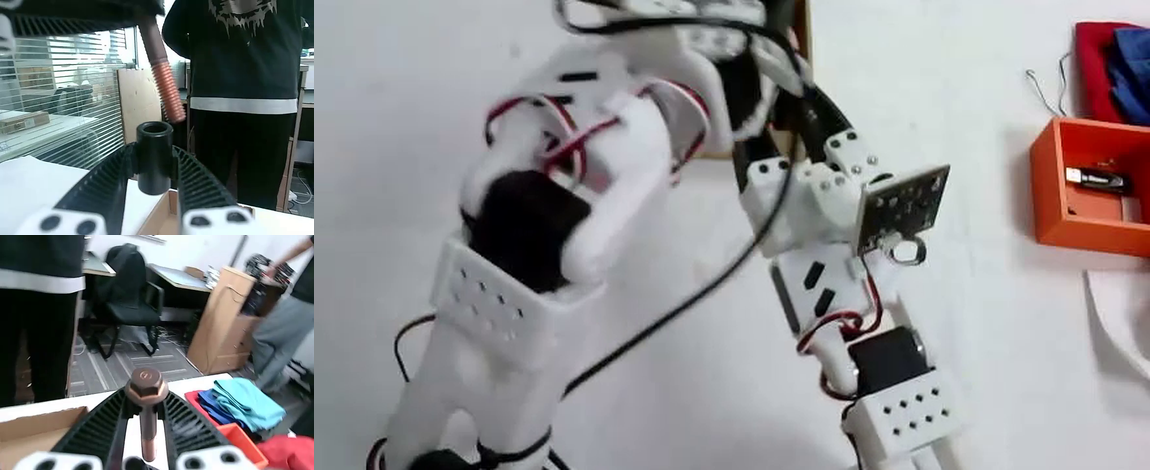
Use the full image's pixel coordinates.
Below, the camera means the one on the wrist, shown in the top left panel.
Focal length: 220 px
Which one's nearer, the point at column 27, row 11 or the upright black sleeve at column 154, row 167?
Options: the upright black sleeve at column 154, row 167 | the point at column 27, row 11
the point at column 27, row 11
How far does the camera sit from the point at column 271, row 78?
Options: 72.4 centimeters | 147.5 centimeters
72.4 centimeters
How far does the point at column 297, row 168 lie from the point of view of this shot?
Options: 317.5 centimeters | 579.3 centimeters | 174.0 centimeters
174.0 centimeters
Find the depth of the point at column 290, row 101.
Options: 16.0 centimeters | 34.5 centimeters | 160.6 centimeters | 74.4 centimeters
74.4 centimeters
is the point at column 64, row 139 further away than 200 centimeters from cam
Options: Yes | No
No
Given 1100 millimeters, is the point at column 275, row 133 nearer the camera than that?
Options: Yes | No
Yes
